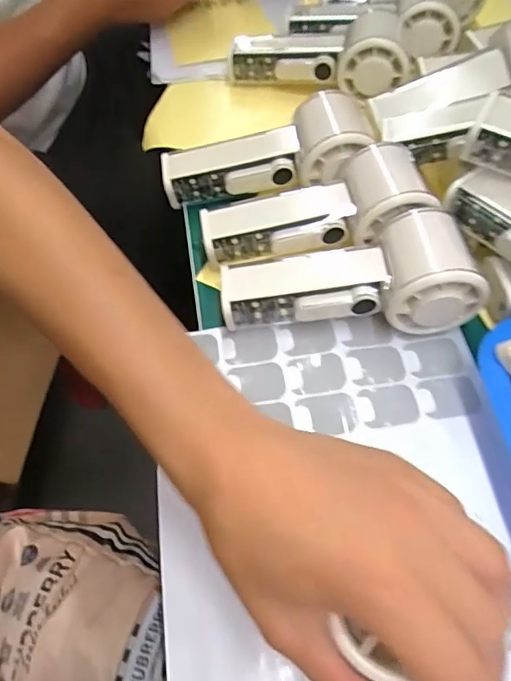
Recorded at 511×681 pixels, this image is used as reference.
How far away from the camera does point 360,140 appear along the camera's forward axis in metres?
0.33

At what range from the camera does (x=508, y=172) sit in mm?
296

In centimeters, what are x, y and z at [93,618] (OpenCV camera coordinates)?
(-10.4, 17.8, 32.6)

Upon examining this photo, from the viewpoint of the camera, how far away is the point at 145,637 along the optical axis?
1.007ft

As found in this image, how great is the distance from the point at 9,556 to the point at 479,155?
41.7 cm

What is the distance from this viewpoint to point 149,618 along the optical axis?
31.4 centimetres

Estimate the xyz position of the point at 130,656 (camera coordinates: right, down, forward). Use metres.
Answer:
(-0.074, 0.187, 0.302)

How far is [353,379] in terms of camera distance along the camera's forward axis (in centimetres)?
30.0

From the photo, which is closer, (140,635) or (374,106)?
(140,635)

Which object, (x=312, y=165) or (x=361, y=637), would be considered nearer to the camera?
(x=361, y=637)

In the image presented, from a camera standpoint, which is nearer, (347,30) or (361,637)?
(361,637)

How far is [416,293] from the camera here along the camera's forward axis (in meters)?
0.28

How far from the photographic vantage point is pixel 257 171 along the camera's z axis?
35.6cm

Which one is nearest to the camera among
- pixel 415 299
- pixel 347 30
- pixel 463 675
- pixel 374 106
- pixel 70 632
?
pixel 463 675

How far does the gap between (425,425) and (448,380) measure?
0.03m

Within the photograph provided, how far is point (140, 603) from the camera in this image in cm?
32.7

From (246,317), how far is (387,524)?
17.0cm

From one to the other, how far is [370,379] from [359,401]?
16 millimetres

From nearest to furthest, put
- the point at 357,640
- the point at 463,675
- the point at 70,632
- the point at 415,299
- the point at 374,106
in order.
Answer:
the point at 463,675, the point at 357,640, the point at 415,299, the point at 70,632, the point at 374,106

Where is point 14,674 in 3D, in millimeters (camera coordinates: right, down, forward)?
(-153, 212, 324)

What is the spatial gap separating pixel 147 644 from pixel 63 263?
9.11 inches

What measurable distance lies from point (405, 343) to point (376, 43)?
24.1 cm

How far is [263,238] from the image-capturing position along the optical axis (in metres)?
0.33
